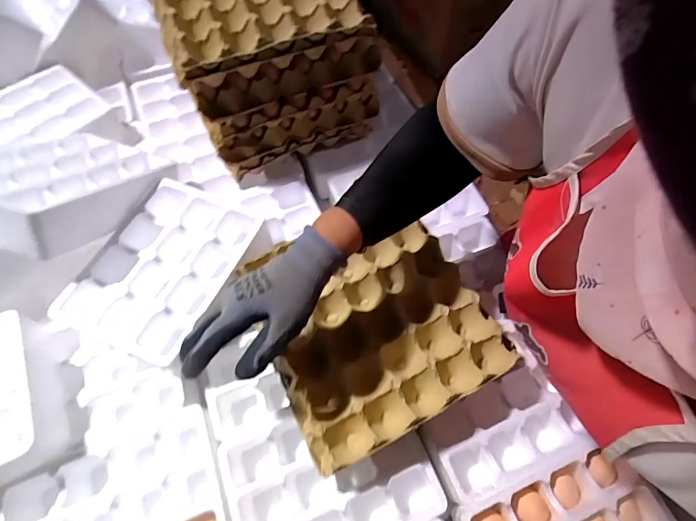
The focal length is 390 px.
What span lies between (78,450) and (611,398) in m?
0.604

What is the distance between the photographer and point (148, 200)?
2.083 feet

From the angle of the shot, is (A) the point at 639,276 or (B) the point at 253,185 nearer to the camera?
(A) the point at 639,276

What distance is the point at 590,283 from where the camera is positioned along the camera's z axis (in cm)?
21.3

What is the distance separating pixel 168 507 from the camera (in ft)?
1.762

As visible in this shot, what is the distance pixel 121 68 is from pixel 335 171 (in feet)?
1.757

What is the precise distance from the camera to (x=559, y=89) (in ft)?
0.772

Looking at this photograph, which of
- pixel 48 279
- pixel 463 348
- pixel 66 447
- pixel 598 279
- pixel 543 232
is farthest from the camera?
pixel 48 279

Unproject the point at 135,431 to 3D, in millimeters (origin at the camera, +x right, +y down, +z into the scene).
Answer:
(-297, 241, 583)

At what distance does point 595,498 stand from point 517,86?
1.665 feet

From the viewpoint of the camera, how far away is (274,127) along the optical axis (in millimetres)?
669

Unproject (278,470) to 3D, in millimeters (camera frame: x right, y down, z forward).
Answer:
(-86, 265, 506)

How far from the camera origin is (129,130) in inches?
31.13

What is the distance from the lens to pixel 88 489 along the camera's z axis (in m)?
0.549

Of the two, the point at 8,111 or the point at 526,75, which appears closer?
the point at 526,75

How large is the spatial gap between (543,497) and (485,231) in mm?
399

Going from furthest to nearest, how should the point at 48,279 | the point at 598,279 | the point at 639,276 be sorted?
the point at 48,279 → the point at 598,279 → the point at 639,276

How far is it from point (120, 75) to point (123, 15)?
0.500 ft

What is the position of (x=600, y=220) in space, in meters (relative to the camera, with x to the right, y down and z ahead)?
(0.130, -0.020, 0.193)

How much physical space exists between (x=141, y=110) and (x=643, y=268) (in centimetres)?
91.9

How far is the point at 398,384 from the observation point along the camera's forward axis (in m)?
0.457

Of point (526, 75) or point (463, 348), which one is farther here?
point (463, 348)

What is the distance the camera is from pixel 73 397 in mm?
561
